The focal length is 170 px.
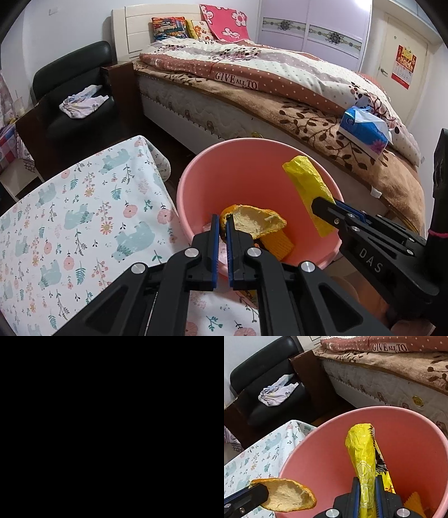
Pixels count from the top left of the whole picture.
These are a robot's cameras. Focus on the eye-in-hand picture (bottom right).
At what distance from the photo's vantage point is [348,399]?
3.760 feet

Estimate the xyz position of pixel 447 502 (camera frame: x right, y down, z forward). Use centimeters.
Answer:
(8.8, 6.1, 10.1)

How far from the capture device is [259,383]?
151.2 centimetres

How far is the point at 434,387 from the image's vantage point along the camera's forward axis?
32.8 centimetres

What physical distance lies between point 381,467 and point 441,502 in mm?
60

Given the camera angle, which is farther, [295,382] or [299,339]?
[299,339]

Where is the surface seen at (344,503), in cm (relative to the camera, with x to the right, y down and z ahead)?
(0.3, 4.3, 8.8)

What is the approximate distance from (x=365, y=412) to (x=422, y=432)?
0.314 ft

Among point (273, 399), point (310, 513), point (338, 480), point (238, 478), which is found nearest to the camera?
point (310, 513)

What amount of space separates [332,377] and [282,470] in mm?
1058

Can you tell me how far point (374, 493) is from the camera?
0.103 m

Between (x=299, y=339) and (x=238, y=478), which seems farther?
(x=299, y=339)

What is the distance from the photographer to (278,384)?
1395 millimetres

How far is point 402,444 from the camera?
0.776ft

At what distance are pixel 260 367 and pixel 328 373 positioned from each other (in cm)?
80.2

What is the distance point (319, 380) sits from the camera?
1266 mm

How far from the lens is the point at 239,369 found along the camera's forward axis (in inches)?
59.15
